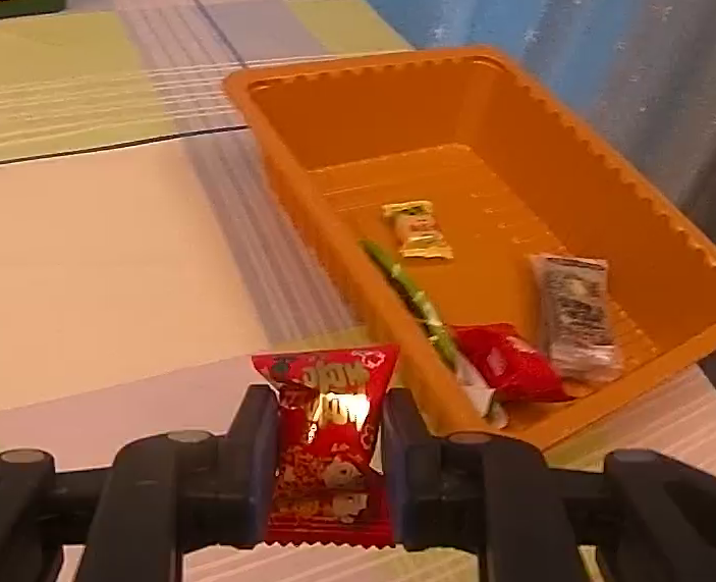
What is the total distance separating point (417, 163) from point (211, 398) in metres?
0.24

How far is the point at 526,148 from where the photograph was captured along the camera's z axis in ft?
1.65

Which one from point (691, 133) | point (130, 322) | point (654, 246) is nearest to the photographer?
point (130, 322)

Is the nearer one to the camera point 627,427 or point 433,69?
point 627,427

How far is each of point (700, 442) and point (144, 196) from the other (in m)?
0.35

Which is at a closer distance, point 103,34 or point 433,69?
point 433,69

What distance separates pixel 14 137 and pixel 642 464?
1.464ft

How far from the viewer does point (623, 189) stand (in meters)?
0.45

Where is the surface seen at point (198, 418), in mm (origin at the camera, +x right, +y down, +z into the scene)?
(-74, 60, 346)

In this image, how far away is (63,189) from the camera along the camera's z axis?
0.42m

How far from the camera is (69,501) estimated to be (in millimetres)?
94

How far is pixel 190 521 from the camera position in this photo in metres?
0.10

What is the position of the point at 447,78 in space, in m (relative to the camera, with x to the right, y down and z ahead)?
(0.062, -0.144, 0.505)

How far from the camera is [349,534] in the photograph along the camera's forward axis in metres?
0.14

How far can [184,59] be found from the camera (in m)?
0.54

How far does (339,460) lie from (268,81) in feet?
1.09

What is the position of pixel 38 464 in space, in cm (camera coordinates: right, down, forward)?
(-4.2, 2.4, 9.4)

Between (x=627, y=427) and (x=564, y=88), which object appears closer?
(x=627, y=427)

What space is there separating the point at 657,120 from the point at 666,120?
1.6 centimetres

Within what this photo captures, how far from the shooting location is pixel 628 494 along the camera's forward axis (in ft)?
0.30

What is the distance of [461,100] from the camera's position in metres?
0.52

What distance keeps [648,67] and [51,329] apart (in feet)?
3.42

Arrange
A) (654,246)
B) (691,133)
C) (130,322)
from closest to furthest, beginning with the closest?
(130,322), (654,246), (691,133)
